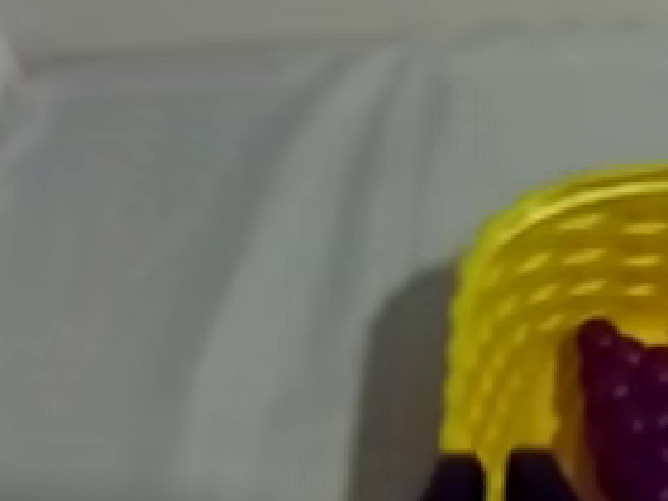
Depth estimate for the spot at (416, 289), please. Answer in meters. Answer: Looks like 0.467 meters.
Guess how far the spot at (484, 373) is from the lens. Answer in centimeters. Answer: I'd say 34.6 centimeters.
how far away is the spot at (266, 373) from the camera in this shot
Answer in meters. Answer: Depth: 0.464 meters.
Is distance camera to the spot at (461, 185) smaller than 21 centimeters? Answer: no
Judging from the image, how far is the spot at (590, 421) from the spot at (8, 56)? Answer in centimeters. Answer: About 41.3 centimeters, straight-line.
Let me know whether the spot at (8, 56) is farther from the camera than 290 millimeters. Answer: yes
